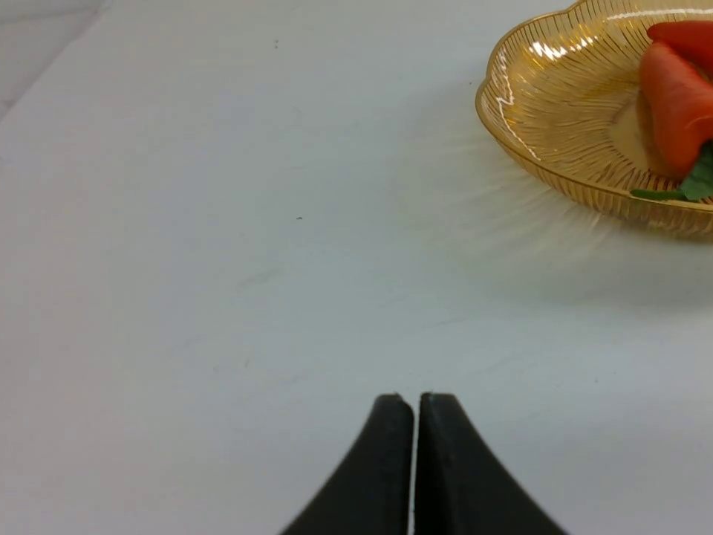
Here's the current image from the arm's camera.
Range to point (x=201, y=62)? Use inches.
Maybe 23in.
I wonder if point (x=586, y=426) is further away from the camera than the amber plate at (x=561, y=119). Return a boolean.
False
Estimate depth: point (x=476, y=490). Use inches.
The depth is 3in.
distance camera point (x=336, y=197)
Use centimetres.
It's about 39cm away.
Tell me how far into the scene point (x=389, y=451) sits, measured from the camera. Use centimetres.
Close to 9cm.
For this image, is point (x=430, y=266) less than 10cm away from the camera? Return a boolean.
False
